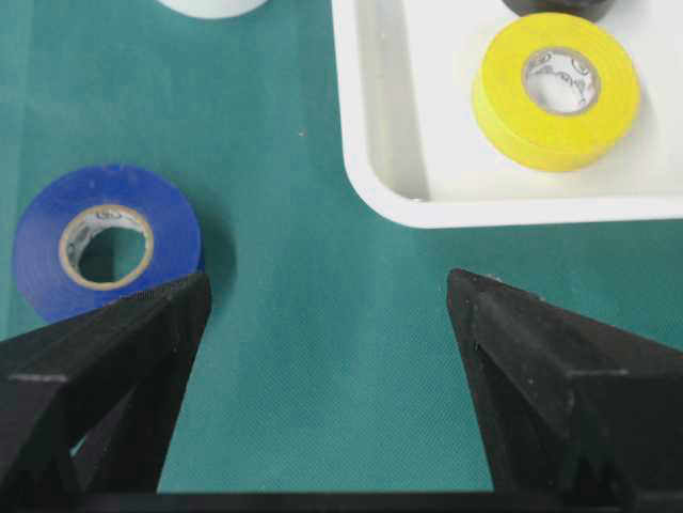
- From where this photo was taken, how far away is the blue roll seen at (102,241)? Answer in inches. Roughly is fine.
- Maybe 12 inches.
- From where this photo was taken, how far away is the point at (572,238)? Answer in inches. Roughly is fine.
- Maybe 12 inches.
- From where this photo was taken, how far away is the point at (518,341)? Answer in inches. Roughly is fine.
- Maybe 4 inches.
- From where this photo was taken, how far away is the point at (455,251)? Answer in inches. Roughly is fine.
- Maybe 12 inches.
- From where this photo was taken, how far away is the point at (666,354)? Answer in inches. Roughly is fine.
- Maybe 4 inches.
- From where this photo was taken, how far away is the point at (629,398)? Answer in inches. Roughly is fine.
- Maybe 3 inches.
